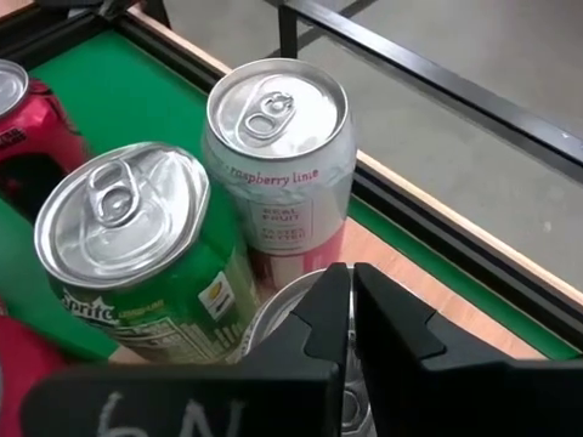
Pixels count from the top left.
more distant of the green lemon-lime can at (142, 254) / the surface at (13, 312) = surface at (13, 312)
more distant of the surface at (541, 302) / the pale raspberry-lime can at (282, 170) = surface at (541, 302)
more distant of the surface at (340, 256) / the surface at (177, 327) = surface at (340, 256)
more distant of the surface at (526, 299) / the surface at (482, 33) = surface at (482, 33)
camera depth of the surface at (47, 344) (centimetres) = 12.9
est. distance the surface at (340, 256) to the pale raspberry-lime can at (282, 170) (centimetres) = 12.1
